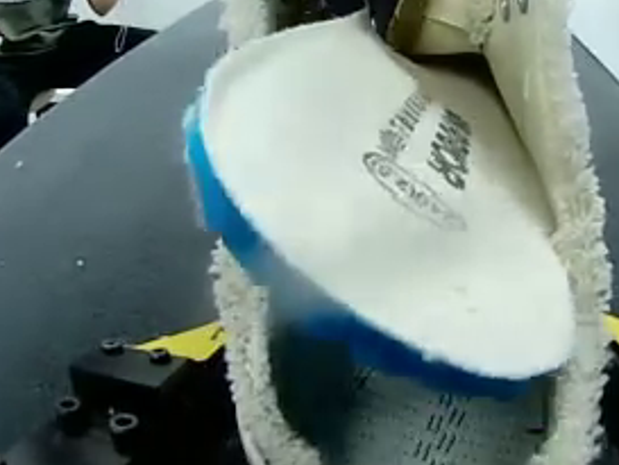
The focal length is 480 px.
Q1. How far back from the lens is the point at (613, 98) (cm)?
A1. 24.8 cm.

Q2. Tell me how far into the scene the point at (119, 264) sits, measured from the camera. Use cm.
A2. 16.3 cm.

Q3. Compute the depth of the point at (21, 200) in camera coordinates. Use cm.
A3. 19.7 cm.

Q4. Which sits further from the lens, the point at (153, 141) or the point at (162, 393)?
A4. The point at (153, 141).

